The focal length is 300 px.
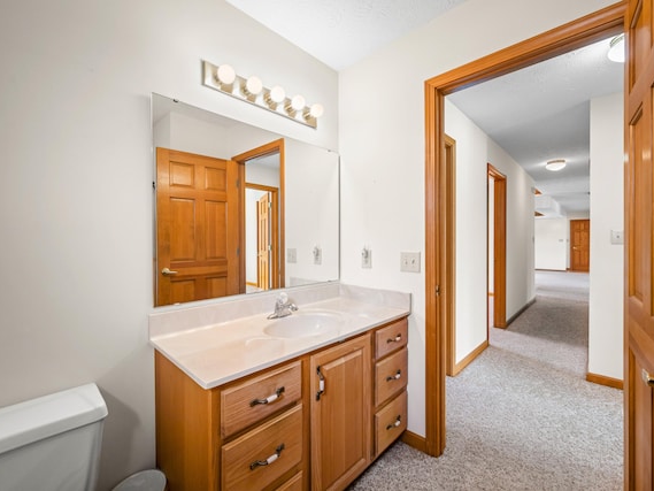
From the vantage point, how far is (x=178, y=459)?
1.08 metres

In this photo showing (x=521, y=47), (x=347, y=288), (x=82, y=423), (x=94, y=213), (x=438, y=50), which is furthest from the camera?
(x=347, y=288)

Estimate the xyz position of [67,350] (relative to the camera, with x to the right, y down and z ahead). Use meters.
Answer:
(-0.95, 0.38, 1.04)

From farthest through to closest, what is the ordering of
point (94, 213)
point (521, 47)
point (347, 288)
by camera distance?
point (347, 288)
point (521, 47)
point (94, 213)

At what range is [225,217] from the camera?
1.52 metres

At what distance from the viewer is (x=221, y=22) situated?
4.82ft

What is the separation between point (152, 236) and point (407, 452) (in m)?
1.77

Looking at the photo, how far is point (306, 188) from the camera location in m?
1.95

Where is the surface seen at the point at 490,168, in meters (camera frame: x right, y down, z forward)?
(1.88, -0.89, 3.49)

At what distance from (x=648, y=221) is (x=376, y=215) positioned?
3.99ft

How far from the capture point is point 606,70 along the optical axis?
6.96ft

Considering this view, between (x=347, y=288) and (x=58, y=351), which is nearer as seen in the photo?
(x=58, y=351)

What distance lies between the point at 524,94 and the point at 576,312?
410 cm

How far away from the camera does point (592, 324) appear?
2569 mm

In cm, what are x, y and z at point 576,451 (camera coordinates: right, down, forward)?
(140, 116, 172)

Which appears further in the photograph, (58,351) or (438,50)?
(438,50)

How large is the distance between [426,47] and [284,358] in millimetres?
1774

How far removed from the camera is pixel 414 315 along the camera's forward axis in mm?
1732

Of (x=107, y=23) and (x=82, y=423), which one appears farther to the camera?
(x=107, y=23)

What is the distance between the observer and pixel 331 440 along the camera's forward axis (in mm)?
1272

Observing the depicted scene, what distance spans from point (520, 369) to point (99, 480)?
10.2 feet

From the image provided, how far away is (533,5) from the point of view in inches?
52.9

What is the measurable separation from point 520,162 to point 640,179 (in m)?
4.21
